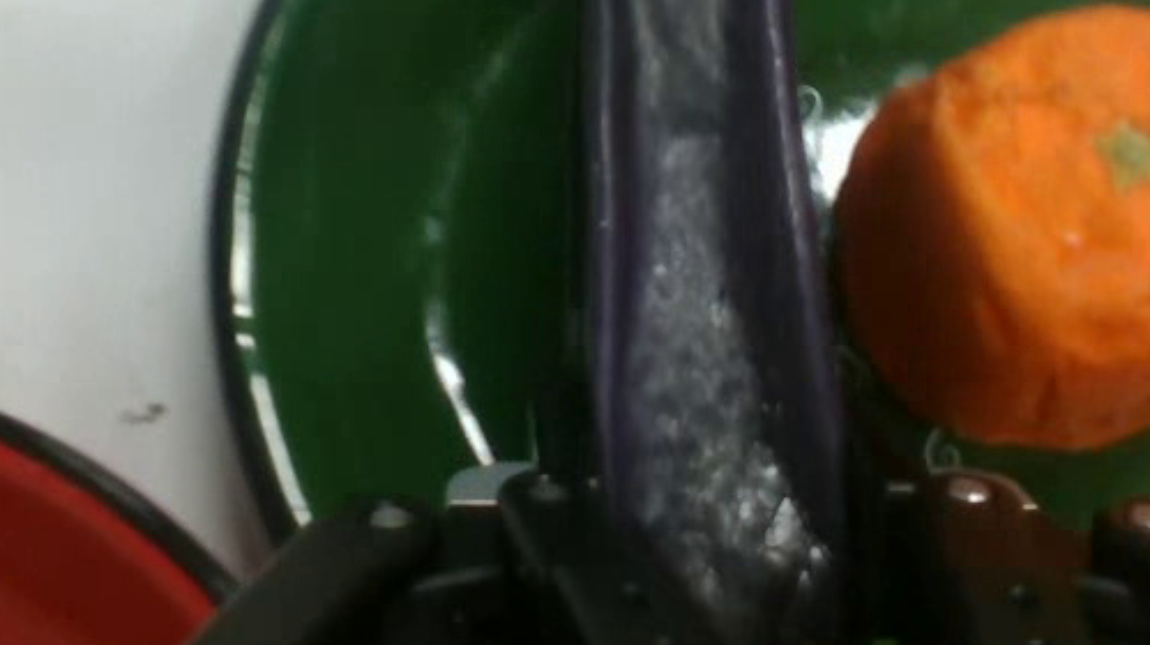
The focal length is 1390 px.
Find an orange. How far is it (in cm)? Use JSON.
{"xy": [1031, 224], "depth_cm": 19.6}
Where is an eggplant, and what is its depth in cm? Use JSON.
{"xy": [708, 224], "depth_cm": 17.3}
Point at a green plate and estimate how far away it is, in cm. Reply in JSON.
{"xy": [353, 270], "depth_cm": 25.0}
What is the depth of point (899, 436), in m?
0.237
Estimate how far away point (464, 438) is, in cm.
24.4
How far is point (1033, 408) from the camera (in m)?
0.207
